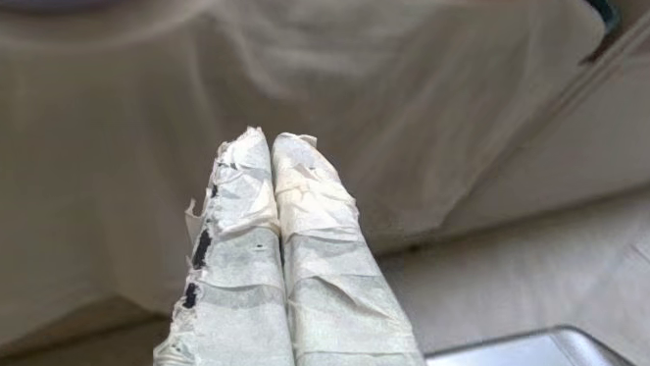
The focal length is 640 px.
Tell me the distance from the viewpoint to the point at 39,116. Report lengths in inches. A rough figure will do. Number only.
13
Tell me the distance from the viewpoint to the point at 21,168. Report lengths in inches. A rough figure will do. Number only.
13
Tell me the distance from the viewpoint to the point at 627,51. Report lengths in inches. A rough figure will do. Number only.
22
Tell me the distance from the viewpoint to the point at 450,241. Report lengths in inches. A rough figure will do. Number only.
35
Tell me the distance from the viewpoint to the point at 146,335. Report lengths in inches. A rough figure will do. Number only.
29
